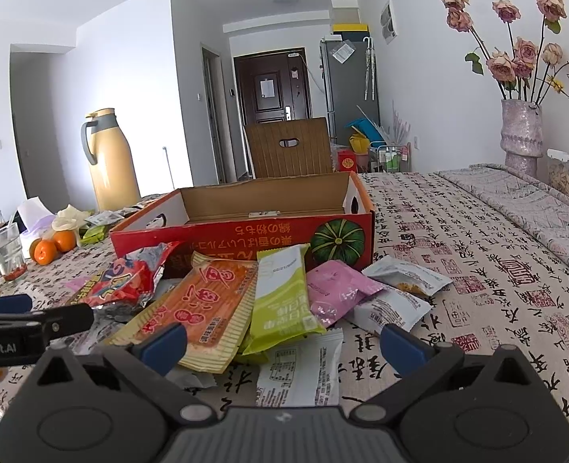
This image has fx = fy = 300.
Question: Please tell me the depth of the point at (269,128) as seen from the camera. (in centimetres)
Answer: About 134.4 centimetres.

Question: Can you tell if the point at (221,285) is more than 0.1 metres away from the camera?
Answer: Yes.

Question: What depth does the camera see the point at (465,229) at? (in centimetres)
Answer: It's 40.2 centimetres away.

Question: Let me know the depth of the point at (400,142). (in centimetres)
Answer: Around 227.6 centimetres.

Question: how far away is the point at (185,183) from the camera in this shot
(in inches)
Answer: It's 115.4 inches away.

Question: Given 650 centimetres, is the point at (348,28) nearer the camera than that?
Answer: Yes.

